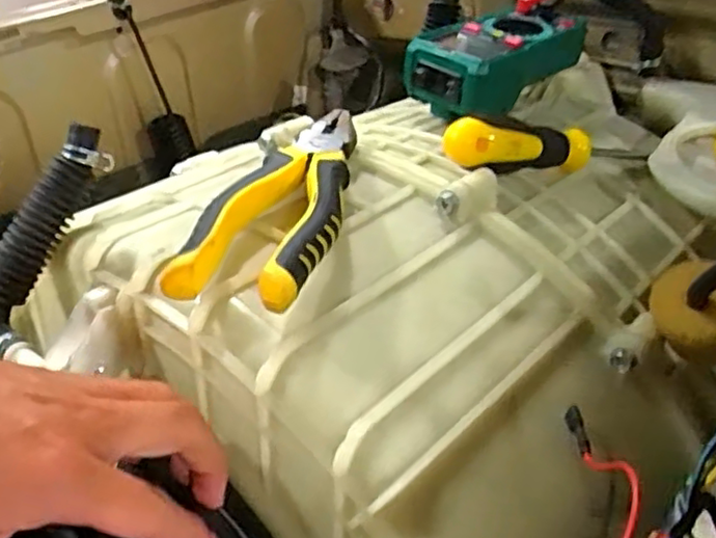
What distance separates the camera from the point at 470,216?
35.9 cm

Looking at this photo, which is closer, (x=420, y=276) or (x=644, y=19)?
(x=420, y=276)

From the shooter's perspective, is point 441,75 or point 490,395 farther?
point 441,75

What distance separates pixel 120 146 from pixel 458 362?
0.441 meters

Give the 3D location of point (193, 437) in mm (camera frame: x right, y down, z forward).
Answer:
(-65, 66, 274)

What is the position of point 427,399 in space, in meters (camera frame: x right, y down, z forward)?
(0.028, 0.052, 0.279)

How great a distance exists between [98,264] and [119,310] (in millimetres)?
30

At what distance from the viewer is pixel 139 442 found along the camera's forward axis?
261mm

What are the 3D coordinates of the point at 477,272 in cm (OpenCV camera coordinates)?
(5.8, 0.2, 33.7)

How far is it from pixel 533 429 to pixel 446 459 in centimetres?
4.9

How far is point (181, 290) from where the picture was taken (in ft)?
0.892

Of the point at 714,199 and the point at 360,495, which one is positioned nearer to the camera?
the point at 360,495

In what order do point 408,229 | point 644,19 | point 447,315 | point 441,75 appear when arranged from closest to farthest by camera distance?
point 447,315
point 408,229
point 441,75
point 644,19

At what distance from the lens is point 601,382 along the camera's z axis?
1.063 ft

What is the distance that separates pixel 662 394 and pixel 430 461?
149 millimetres

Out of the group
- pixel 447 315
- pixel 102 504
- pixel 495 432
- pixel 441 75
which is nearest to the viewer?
pixel 102 504

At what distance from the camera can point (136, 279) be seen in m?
0.310

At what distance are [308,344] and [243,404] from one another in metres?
0.037

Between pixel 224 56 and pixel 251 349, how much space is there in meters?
0.519

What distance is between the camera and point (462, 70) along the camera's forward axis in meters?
0.438

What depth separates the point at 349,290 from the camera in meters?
0.309

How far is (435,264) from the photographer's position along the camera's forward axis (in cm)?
33.3

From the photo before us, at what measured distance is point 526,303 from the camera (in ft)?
1.091
